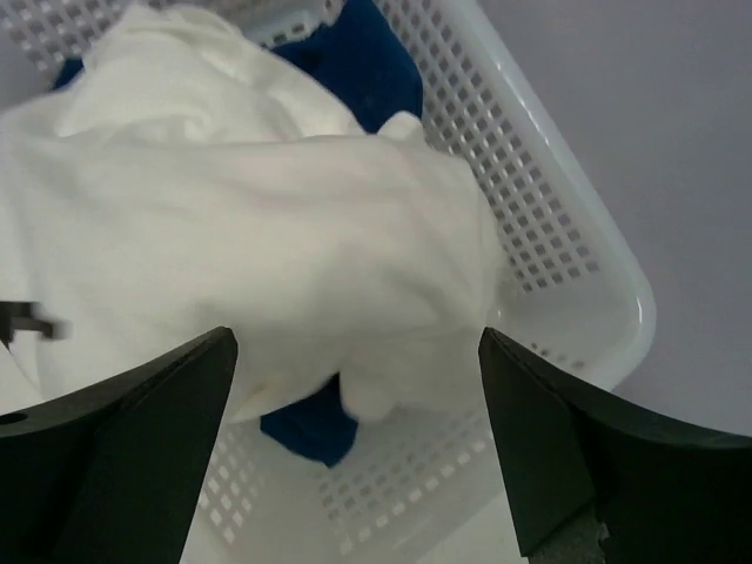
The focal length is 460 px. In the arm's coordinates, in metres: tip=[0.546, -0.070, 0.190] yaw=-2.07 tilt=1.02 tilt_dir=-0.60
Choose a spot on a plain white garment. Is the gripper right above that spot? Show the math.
Plain white garment: at (235, 236)
Where the gripper would land: (327, 341)
Gap right in the picture ≈ -0.042 m
Gap up in the picture ≈ 0.037 m
Picture right, in the arm's axes = (cos(yaw), sin(yaw)) = (cos(-2.07), sin(-2.07)) = (-0.479, -0.878)
Picture up, in the arm's axes = (-sin(yaw), cos(yaw)) = (0.878, -0.479)
Move = gap right × picture right + gap up × picture up = -0.042 × (-0.479, -0.878) + 0.037 × (0.878, -0.479) = (0.053, 0.019) m
Goal = tip + move = (0.546, -0.070) + (0.053, 0.019) = (0.599, -0.051) m
Length of the move = √(0.053² + 0.019²) = 0.056 m
Lined up (within 0.02 m)? 0.056 ≥ 0.02, so no
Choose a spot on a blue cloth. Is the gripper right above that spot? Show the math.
Blue cloth: at (364, 59)
Where the gripper would land: (327, 341)
Gap right in the picture ≈ 0.015 m
Gap up in the picture ≈ 0.169 m
Picture right, in the arm's axes = (cos(yaw), sin(yaw)) = (cos(-2.07), sin(-2.07)) = (-0.479, -0.878)
Picture up, in the arm's axes = (-sin(yaw), cos(yaw)) = (0.878, -0.479)
Move = gap right × picture right + gap up × picture up = 0.015 × (-0.479, -0.878) + 0.169 × (0.878, -0.479) = (0.141, -0.094) m
Goal = tip + move = (0.546, -0.070) + (0.141, -0.094) = (0.687, -0.164) m
Length of the move = √(0.141² + (-0.094)²) = 0.169 m
Lined up (within 0.02 m)? 0.169 ≥ 0.02, so no
